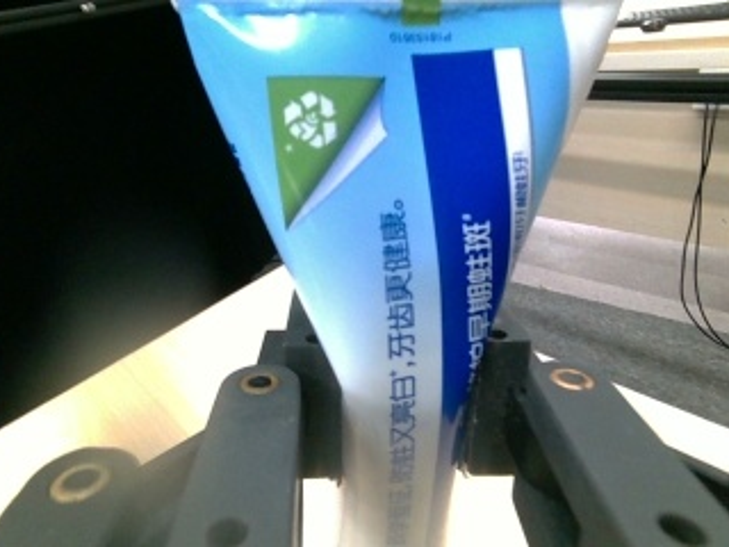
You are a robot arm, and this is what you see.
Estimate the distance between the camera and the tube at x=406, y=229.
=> The depth is 5.9 centimetres.
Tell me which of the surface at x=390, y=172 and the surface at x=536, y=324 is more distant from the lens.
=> Looks like the surface at x=536, y=324.
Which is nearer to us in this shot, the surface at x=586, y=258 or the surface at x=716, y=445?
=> Closer: the surface at x=716, y=445
